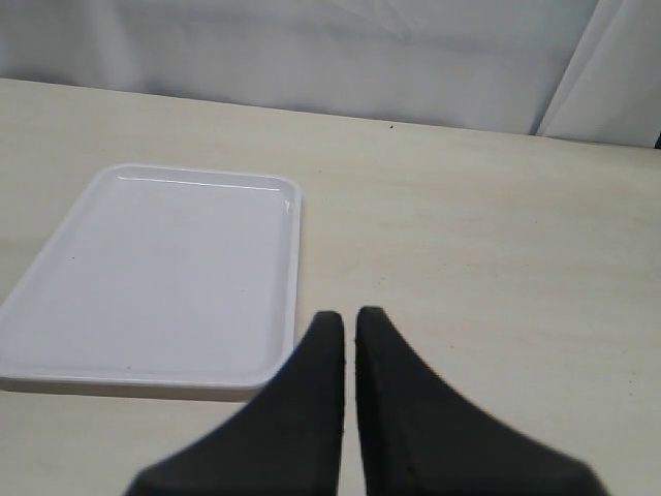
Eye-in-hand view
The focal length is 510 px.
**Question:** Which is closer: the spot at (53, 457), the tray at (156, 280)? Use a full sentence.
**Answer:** Comparing how far the spot at (53, 457) and the tray at (156, 280) are from the camera, the nearer is the spot at (53, 457).

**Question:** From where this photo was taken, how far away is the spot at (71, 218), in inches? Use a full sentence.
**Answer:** The spot at (71, 218) sits 17 inches from the camera.

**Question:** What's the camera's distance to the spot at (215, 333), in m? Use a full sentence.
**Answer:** Along the camera's viewing axis, the spot at (215, 333) is 0.37 metres out.

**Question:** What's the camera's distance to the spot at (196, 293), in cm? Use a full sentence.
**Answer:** Seen from the camera, the spot at (196, 293) lies at a depth of 40 centimetres.

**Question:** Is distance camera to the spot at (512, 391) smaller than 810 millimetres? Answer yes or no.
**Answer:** Yes.

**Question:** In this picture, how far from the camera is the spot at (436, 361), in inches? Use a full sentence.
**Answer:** The spot at (436, 361) is at a depth of 15 inches.

